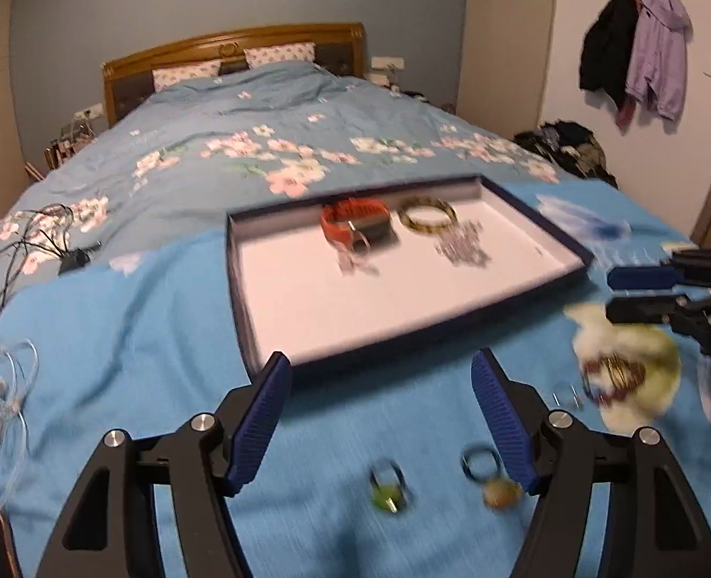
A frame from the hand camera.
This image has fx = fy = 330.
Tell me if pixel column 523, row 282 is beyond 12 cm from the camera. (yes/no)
Yes.
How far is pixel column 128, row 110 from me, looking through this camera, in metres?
About 1.533 m.
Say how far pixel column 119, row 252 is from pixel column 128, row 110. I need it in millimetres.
About 1929 mm.
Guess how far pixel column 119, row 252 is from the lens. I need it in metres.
About 0.407 m.
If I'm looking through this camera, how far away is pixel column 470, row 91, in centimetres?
About 216.8 cm.
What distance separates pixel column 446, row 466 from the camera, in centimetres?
About 15.4 cm.
